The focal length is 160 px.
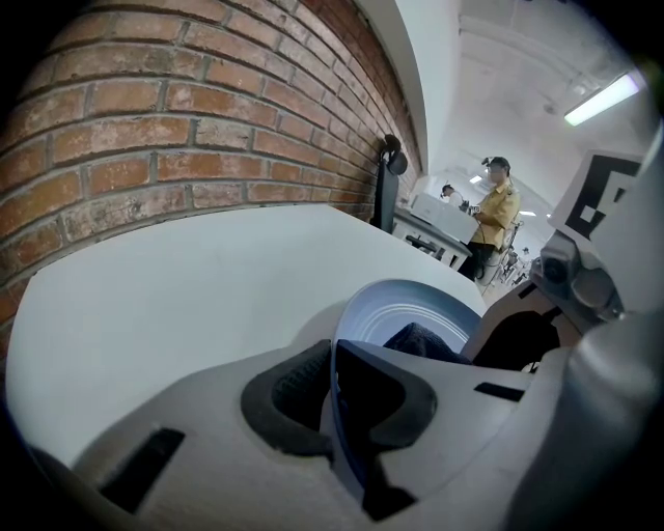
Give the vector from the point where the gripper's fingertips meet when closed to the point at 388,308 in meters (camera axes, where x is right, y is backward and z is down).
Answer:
(0.060, -0.069, -0.001)

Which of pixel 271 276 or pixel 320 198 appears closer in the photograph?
pixel 271 276

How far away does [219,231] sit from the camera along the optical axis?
23.1cm

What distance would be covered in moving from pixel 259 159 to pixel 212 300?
32.4cm

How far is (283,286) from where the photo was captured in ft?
0.593

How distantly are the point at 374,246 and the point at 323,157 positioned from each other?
1.123ft

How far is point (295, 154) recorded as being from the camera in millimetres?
365

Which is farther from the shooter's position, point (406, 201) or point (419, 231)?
point (406, 201)

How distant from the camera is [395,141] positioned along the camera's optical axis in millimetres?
590

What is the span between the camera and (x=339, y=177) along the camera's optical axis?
58.5 cm

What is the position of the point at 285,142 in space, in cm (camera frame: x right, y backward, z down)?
(-11.4, -32.3, -30.3)

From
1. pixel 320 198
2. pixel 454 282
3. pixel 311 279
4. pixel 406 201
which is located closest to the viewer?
pixel 311 279

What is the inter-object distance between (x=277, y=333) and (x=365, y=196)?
0.931m

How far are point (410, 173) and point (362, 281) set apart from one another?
6.559 ft

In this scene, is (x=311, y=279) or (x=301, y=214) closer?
(x=311, y=279)

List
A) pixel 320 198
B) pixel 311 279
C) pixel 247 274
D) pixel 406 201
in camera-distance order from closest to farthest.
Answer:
1. pixel 247 274
2. pixel 311 279
3. pixel 320 198
4. pixel 406 201

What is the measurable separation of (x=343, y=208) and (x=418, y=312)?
0.659 metres

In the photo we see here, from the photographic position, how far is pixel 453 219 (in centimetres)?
114.7

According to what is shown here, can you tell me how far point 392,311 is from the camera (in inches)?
7.06

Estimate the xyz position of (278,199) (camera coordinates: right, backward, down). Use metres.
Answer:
(-0.149, -0.408, -0.183)

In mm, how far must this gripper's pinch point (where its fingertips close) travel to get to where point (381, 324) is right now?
71

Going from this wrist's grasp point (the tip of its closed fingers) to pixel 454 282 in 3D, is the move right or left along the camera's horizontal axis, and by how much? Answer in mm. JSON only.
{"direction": "right", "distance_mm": 312}

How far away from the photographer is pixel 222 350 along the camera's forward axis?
0.102 m

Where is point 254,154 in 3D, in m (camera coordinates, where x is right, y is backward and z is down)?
(-0.169, -0.281, -0.243)

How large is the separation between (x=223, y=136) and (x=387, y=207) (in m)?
0.757

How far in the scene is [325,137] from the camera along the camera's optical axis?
0.408 metres
